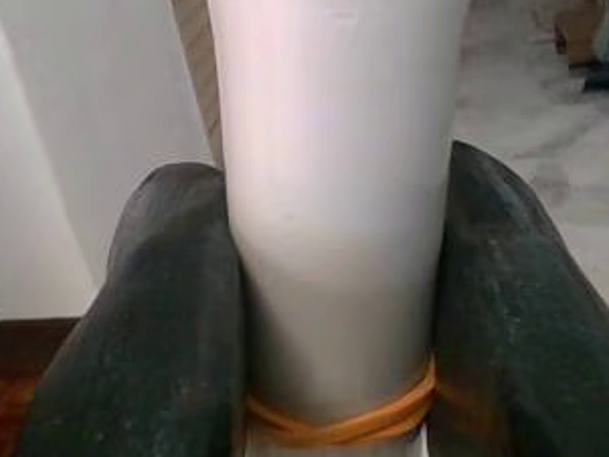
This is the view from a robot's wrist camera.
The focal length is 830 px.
**Question:** Depth to the spot at pixel (x=359, y=148), please. Measure in millimetres.
**Answer:** That's 67 millimeters.

**Question:** For this image, determine the depth of the spot at pixel (x=454, y=251). Measure in millimetres.
**Answer:** I'd say 80 millimeters.

**Question:** Depth estimate for the point near (x=338, y=73), please. Measure in millimetres.
**Answer:** Roughly 64 millimeters.

**Question:** Give me the depth of the spot at pixel (x=257, y=397). Measure in millimetres.
**Answer:** 84 millimeters.

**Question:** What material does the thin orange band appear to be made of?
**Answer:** The orange band appears to be made of rubber.

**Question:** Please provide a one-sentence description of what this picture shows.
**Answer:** The picture shows a close view of a smooth, pale grey-white cylindrical object between two dark gripper fingers, with an orange band near its lower end and a blurred indoor floor behind it.

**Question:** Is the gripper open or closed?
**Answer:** The gripper appears to be closed around the pale cylindrical object, with its fingers held apart by it.

